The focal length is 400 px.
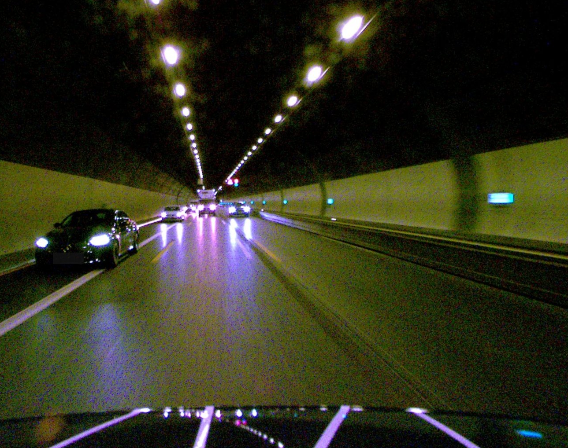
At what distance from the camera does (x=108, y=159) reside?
21592mm

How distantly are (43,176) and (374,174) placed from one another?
18358 mm

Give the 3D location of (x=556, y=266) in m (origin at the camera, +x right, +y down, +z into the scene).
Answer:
(5.86, 0.90, 10.30)

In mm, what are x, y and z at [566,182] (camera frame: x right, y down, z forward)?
(7743, -1208, 13052)

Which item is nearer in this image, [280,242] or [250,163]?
[280,242]

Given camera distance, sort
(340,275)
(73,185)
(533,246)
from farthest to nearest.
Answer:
(73,185), (533,246), (340,275)

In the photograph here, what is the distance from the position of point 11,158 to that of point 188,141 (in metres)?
25.6

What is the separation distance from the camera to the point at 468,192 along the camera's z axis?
17294 millimetres

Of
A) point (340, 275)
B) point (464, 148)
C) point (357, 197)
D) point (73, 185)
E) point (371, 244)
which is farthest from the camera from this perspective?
point (357, 197)

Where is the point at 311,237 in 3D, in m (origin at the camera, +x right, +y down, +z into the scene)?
(0.97, 0.57, 17.82)

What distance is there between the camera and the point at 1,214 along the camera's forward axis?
1143 centimetres

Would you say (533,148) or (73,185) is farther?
(73,185)

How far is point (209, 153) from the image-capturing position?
5294 cm

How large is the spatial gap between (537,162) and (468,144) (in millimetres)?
2954

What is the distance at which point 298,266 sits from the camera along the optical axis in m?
10.3

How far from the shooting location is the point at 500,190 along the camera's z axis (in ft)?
51.1

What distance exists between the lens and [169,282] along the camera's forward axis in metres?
8.21

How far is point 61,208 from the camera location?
54.0 feet

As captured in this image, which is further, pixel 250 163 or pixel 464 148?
pixel 250 163

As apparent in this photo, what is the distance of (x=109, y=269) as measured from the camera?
9202mm

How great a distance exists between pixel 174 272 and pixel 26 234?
7.37m

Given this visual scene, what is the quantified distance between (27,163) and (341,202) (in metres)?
23.8

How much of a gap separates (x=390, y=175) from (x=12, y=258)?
62.4 ft
